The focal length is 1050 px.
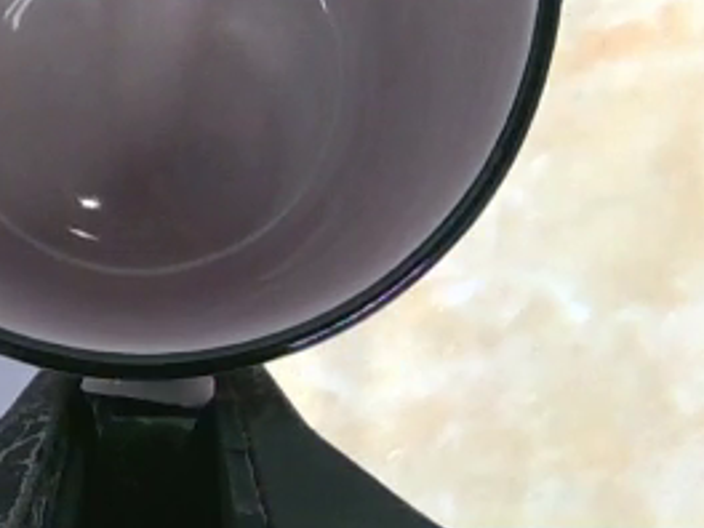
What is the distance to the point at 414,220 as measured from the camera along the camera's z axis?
4.28 inches

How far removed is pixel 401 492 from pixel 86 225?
0.146m

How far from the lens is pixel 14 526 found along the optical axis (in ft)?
0.263

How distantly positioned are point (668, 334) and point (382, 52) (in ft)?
0.564

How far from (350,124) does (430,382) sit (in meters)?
0.133

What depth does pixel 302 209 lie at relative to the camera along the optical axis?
5.73 inches

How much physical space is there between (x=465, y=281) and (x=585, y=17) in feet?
0.237

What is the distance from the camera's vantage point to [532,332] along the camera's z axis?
0.897 feet

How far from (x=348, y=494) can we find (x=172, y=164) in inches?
2.72

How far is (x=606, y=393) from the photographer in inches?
11.10

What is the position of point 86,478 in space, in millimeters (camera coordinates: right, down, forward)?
(-24, 19, 92)

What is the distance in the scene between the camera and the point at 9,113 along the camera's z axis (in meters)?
0.140

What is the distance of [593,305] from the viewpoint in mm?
278

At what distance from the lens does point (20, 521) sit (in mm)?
82

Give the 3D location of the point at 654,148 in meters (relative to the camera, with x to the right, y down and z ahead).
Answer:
(0.076, -0.030, 0.279)

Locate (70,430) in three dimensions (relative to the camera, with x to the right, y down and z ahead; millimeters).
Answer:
(-28, 17, 104)

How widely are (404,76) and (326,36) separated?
1.8 centimetres

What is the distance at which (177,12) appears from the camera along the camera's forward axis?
0.145 metres
